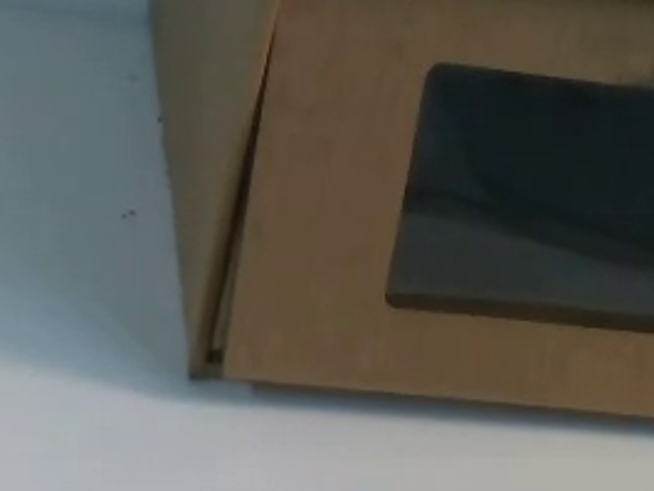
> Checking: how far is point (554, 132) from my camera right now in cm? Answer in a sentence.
It's about 44 centimetres away.
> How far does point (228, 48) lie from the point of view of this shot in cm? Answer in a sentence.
It's about 46 centimetres away.
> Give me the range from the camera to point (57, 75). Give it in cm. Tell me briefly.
Maybe 65 centimetres.
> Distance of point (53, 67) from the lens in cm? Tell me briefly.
About 66 centimetres.
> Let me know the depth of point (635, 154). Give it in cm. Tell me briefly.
Maybe 44 centimetres.
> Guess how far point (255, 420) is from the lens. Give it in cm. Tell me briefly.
Looks like 44 centimetres.
